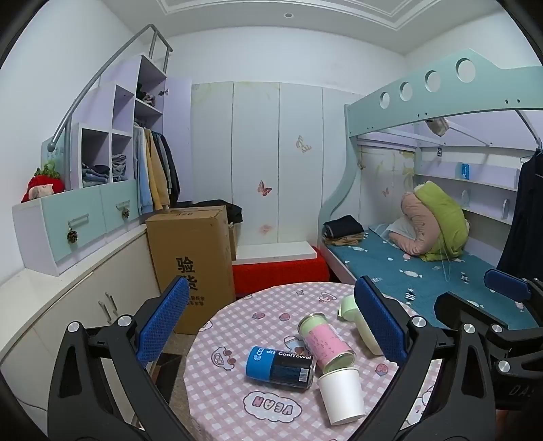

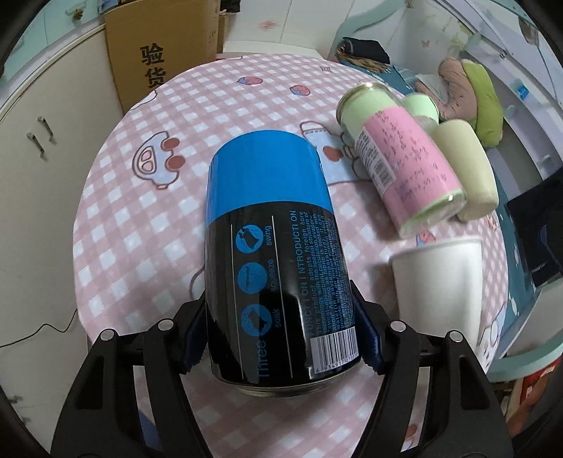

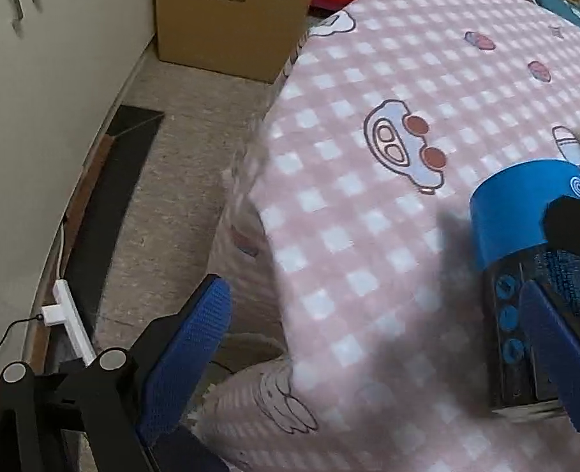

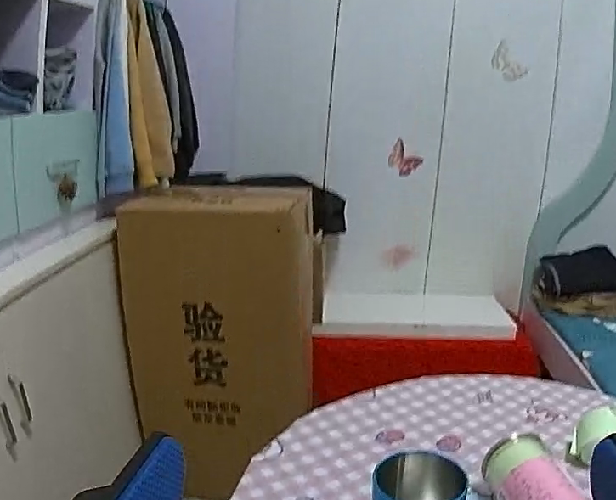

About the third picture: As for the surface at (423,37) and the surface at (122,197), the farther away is the surface at (122,197).
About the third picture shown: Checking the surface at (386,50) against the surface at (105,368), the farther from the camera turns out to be the surface at (386,50).
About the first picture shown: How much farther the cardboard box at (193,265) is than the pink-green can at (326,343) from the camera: 78.6 centimetres.
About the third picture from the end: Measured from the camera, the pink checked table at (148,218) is 13.2 centimetres away.
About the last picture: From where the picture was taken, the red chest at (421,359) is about 156.7 centimetres away.
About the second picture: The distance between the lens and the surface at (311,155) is 11.2 centimetres.
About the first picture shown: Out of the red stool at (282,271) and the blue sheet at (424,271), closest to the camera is the blue sheet.
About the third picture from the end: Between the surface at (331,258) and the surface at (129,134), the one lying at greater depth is the surface at (129,134).
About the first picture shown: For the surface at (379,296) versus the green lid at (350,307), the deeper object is the green lid at (350,307).
